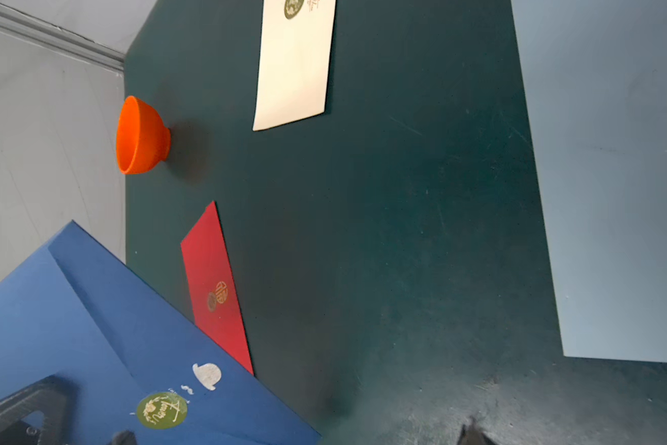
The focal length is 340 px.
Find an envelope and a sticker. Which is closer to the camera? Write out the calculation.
Envelope: at (71, 318), depth ≈ 18.0 cm
Sticker: at (163, 409), depth ≈ 21.4 cm
Comparison: 18.0 < 21.4
Closer to the camera: envelope
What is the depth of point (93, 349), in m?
0.189
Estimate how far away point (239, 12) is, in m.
0.412
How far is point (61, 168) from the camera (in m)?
0.673
